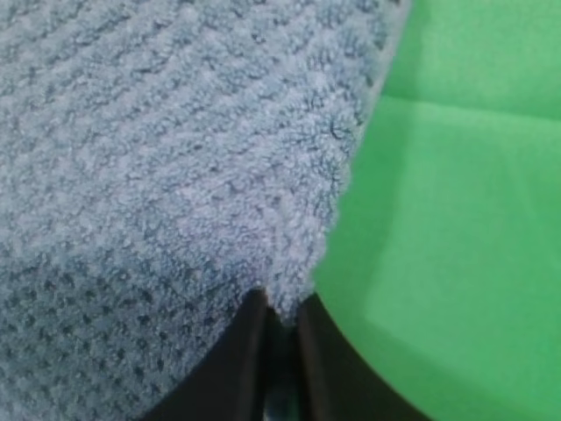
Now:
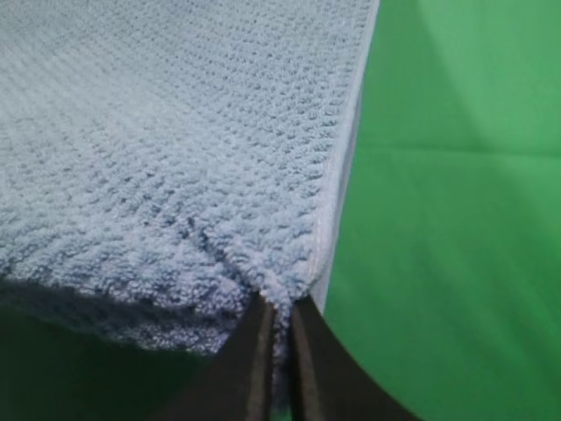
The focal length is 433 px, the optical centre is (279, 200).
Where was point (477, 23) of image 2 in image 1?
out of view
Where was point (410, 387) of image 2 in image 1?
out of view
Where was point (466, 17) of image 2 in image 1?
out of view
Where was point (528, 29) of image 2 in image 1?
out of view
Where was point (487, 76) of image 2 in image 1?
out of view
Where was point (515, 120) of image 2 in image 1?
out of view
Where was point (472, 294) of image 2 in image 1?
out of view
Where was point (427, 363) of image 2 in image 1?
out of view
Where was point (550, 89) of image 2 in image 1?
out of view
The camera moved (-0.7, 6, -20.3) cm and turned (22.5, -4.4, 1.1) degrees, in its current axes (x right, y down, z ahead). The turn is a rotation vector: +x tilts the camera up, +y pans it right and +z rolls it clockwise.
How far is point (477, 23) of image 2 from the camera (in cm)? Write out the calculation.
Same point in image 1: out of view, so can't triangulate
Estimated depth ≈ 31.0 cm
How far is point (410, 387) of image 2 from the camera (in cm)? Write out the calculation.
Same point in image 1: out of view, so can't triangulate
Estimated depth ≈ 27.2 cm
